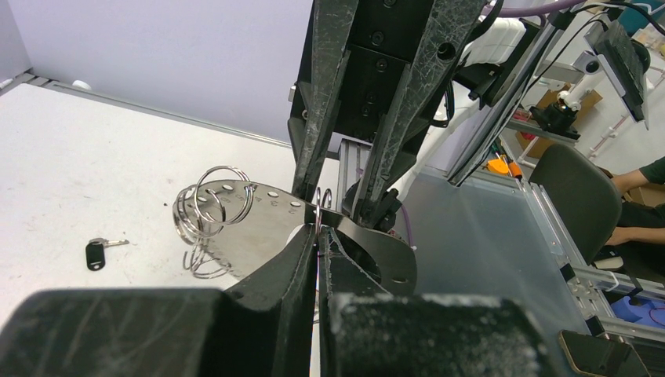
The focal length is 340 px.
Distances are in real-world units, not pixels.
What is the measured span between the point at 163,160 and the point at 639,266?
6.336 feet

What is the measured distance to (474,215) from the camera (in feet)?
2.604

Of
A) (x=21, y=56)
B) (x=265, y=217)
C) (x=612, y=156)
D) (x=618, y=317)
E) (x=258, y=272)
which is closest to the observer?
(x=258, y=272)

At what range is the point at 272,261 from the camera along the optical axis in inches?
3.94

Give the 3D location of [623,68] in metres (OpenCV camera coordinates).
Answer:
(0.491, -0.207, 0.561)

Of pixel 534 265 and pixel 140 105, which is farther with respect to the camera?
pixel 140 105

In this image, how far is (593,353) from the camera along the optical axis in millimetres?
591

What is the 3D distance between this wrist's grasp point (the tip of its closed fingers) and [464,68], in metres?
0.416

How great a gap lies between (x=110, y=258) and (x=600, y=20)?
0.931 meters

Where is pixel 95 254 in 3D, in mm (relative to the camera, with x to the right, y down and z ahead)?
(-346, 90, 495)

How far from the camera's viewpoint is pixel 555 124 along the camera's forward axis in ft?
4.148

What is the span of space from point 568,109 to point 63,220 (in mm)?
1523

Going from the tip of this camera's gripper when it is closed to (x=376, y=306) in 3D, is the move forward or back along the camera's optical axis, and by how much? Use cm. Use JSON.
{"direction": "back", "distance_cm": 11.6}

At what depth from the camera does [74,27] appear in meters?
0.707

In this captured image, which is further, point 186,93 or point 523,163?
point 523,163

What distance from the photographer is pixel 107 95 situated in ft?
2.544

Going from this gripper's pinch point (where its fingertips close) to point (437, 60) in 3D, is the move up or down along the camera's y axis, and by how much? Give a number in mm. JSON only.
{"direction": "up", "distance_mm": 75}

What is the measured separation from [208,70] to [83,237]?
16.78 inches

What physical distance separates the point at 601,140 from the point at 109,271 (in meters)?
2.719

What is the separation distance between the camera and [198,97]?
79.4 centimetres

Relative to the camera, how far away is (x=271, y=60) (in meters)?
0.723

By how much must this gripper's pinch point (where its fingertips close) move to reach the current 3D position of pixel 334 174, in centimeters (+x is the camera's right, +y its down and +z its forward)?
(1.4, -5.7, 61.8)

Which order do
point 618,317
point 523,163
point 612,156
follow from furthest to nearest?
1. point 523,163
2. point 612,156
3. point 618,317

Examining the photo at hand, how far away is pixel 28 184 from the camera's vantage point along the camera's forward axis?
552 mm

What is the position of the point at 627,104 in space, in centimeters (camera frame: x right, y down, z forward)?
(50.3, -14.8, 56.7)

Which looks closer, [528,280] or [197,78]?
[528,280]

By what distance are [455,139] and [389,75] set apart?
70.4 centimetres
